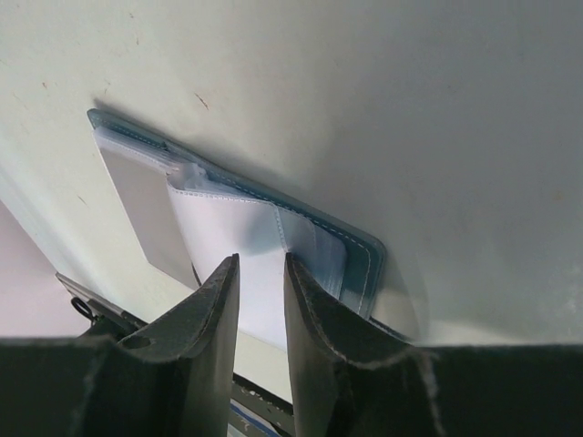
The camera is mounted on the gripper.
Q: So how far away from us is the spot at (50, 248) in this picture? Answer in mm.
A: 611 millimetres
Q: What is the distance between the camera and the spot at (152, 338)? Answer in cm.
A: 7.2 centimetres
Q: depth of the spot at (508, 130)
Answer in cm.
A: 7.9 centimetres
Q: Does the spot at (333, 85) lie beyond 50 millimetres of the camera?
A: yes
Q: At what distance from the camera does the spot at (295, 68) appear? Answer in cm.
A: 10.1 centimetres
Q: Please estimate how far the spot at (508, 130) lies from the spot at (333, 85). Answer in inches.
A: 1.6 inches
